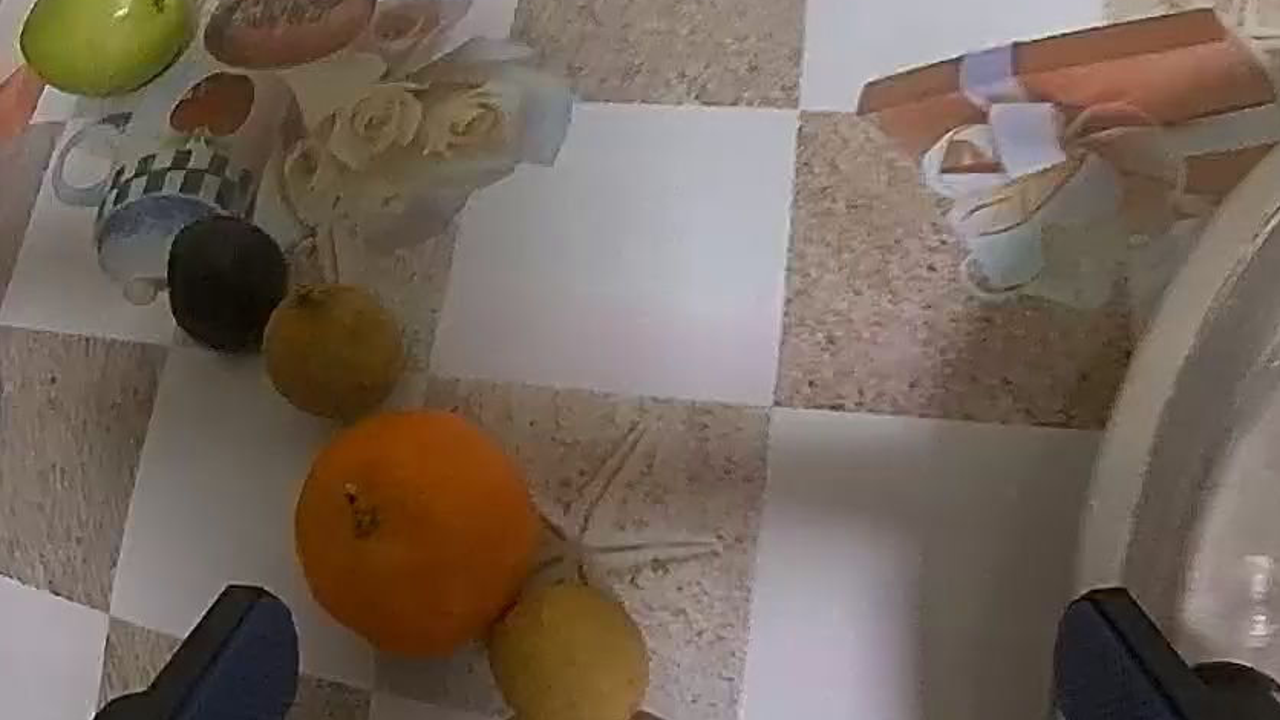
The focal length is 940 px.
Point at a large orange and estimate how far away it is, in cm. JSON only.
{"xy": [414, 526], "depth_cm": 13.7}
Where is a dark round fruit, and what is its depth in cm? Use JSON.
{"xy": [227, 278], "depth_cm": 17.4}
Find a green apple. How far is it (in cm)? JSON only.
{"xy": [107, 22], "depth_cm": 19.7}
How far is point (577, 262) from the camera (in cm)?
18.4
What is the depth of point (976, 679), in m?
0.147
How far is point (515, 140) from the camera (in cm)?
19.5
